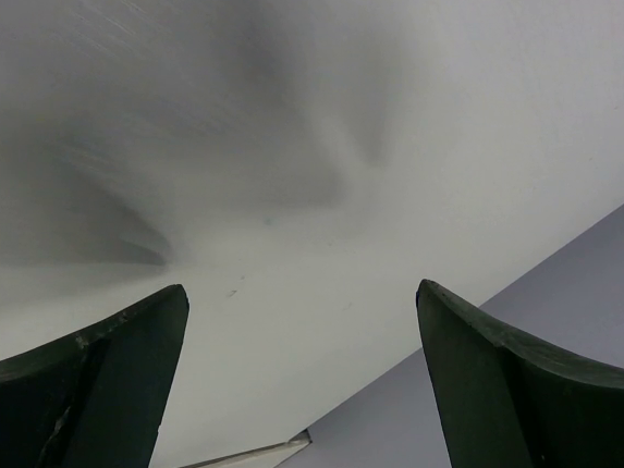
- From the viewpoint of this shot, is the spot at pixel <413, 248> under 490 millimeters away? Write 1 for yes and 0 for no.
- 1
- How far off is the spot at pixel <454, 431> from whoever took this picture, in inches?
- 4.4 inches
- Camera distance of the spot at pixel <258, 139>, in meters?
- 0.130 meters
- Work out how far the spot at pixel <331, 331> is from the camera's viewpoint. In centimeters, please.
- 27.9 centimeters
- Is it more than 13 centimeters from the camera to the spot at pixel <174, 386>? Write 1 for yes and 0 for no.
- 1
